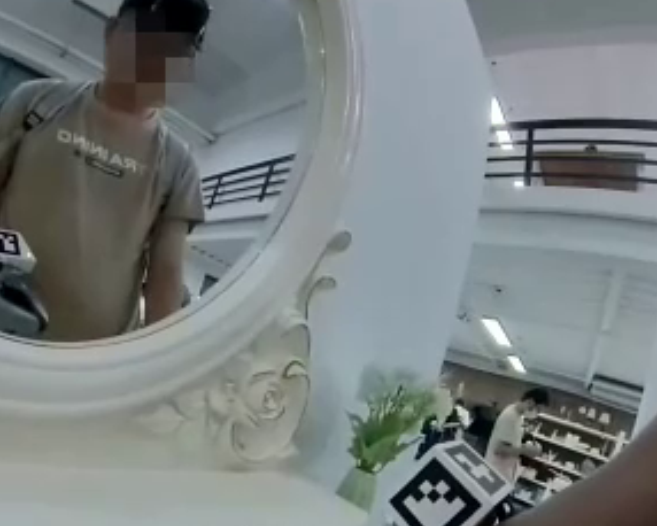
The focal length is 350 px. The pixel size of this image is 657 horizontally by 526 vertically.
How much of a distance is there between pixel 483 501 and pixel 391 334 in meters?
0.415

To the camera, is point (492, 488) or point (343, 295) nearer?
point (492, 488)

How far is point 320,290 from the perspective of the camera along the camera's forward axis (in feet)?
1.418

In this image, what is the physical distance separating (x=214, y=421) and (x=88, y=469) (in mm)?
138

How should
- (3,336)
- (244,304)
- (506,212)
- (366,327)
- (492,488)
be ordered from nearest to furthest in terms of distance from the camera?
(3,336)
(492,488)
(244,304)
(366,327)
(506,212)

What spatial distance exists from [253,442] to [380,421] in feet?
0.596

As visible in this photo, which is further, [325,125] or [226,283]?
[325,125]

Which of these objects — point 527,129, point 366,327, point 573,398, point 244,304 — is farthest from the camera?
point 573,398

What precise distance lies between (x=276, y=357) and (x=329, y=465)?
22.5cm

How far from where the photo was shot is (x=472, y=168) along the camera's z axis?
981 millimetres

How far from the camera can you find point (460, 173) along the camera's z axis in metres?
0.887

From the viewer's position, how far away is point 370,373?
1.476ft

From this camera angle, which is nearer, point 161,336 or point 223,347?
point 161,336

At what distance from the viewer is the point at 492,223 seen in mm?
3059

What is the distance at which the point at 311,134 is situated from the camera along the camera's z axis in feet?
1.516

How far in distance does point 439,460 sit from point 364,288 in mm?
309

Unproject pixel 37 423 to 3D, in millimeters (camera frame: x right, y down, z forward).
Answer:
(-217, 110, 181)

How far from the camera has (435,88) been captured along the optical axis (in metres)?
0.732

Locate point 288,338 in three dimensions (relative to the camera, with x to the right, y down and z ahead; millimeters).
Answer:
(-46, 87, 396)

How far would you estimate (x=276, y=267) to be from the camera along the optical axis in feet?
1.257

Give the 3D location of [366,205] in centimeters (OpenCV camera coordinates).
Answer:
(5.4, -8.2, 51.3)

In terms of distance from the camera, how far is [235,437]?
33.7 centimetres

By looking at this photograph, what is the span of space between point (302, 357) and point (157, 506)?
248 mm
